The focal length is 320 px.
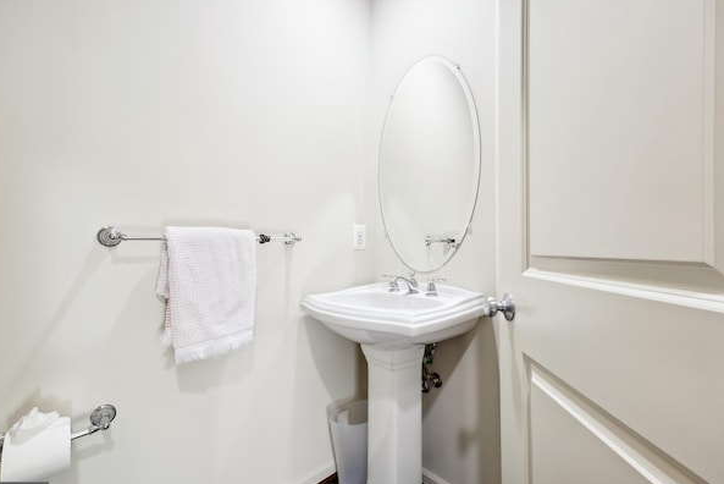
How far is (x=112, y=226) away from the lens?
94 centimetres

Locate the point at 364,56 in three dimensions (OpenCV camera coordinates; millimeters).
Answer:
(10, -963, 1674)

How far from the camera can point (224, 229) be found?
1075 mm

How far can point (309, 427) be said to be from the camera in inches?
54.4

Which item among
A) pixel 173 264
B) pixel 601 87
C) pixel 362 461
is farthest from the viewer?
pixel 362 461

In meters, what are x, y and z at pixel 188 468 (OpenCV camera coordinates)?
(-0.60, 0.78, 1.06)

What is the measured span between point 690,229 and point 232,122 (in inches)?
49.9

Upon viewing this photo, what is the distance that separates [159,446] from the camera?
1.02 metres

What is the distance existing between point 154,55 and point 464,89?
3.68 ft

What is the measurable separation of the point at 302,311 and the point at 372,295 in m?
0.32

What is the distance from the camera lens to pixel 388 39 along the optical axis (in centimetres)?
161

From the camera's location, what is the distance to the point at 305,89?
1.42 m

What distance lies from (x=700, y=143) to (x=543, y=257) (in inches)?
12.8

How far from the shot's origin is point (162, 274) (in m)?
0.98

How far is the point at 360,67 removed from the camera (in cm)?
166

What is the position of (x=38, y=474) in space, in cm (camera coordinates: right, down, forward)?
(-78, 56, 74)

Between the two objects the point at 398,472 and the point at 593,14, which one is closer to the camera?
the point at 593,14

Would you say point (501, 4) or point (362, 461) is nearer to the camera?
point (501, 4)

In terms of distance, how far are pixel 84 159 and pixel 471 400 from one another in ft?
5.11

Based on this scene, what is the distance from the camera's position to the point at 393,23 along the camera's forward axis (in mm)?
1587

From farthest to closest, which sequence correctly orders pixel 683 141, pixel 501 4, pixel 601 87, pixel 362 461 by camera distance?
pixel 362 461 > pixel 501 4 > pixel 601 87 > pixel 683 141

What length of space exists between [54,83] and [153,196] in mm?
369

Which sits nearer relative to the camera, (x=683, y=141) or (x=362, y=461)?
(x=683, y=141)
